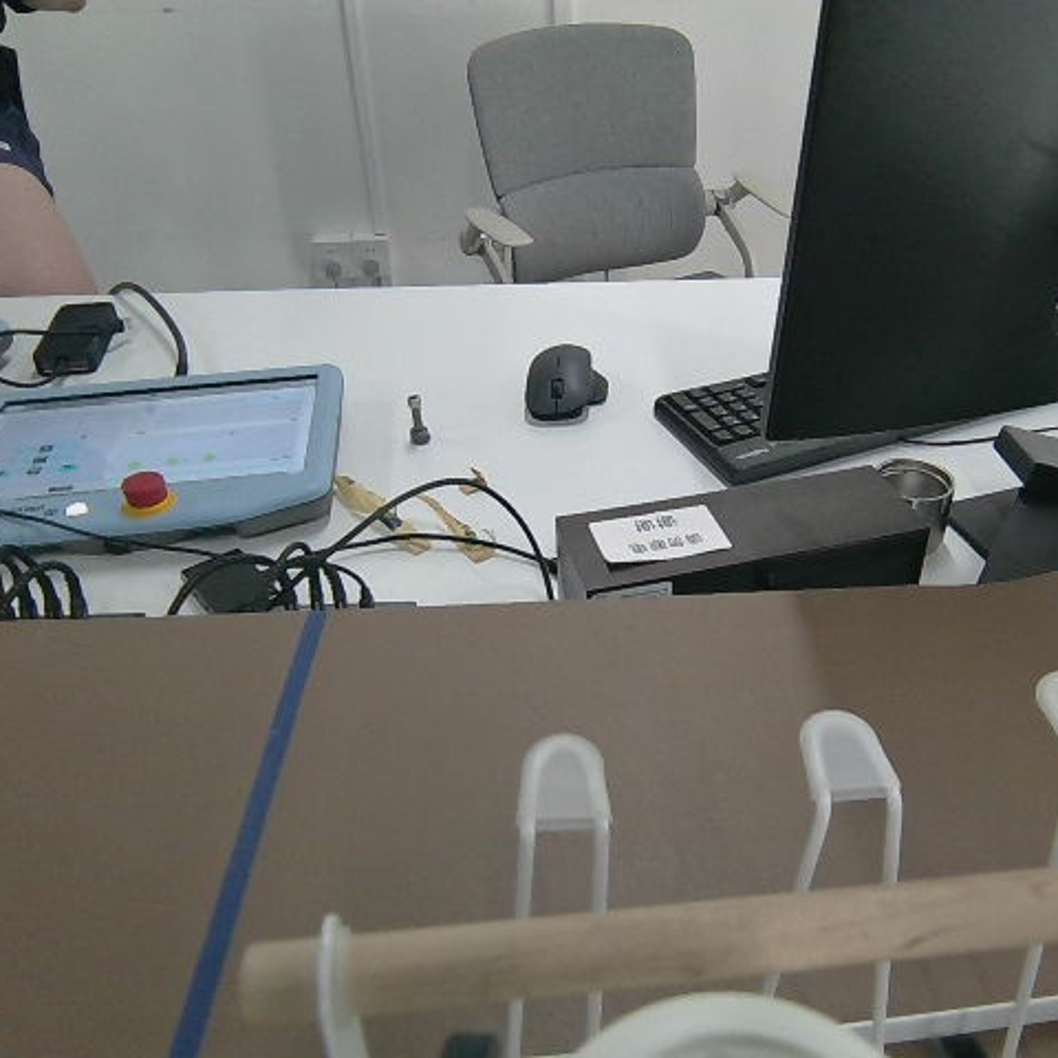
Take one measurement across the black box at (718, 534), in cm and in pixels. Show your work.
True size: about 23.3 cm
Edge pixels: (559, 544), (925, 523)
Apparent size = sqrt((925 - 559)^2 + (544 - 523)^2) = 367 px
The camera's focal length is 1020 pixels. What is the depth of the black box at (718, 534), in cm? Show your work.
Distance from the camera = focal length * true size / apparent size = 1020 * 23.3 / 367 = 64.8 cm
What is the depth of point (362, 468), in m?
0.83
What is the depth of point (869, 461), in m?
0.83
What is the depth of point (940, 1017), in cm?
34.3
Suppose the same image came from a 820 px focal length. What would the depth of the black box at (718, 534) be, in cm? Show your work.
Distance from the camera = focal length * true size / apparent size = 820 * 23.3 / 367 = 52.1 cm
